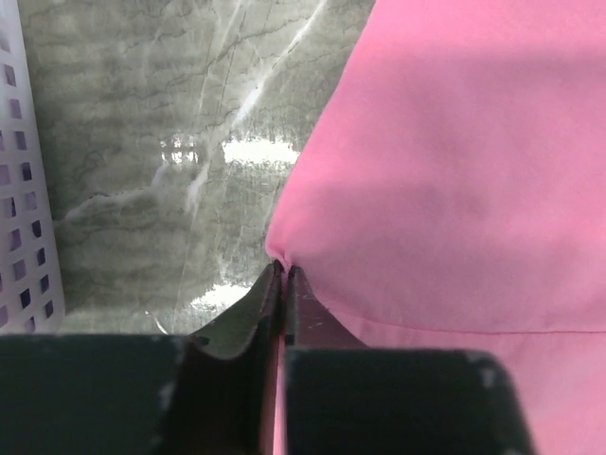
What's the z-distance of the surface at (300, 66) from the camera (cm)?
13.5 cm
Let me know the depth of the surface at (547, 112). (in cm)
13.2 cm
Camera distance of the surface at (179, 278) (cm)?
15.8 cm
